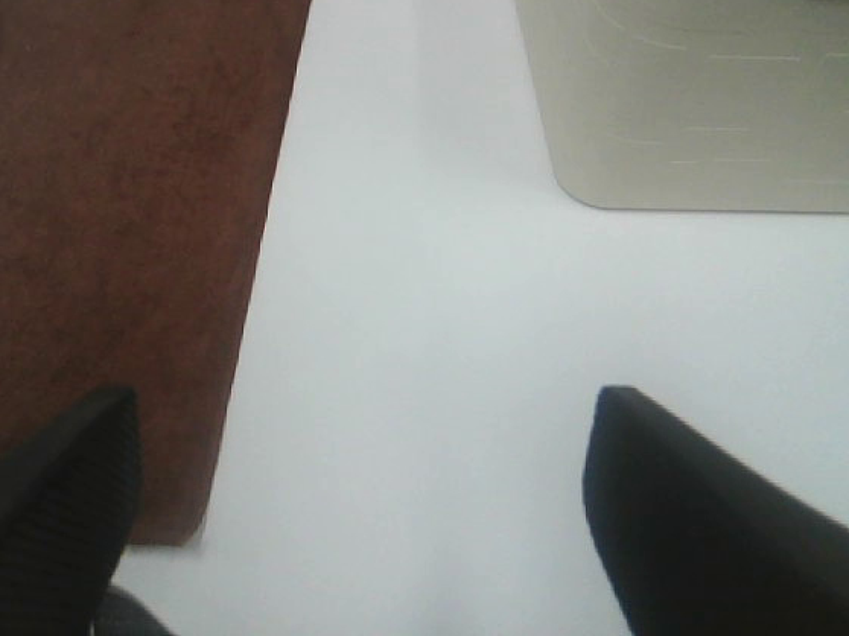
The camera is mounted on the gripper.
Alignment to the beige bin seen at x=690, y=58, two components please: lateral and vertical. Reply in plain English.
17 centimetres to the right and 2 centimetres up to line up with the beige bin.
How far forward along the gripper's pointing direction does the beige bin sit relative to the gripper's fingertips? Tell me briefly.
29 centimetres in the pointing direction.
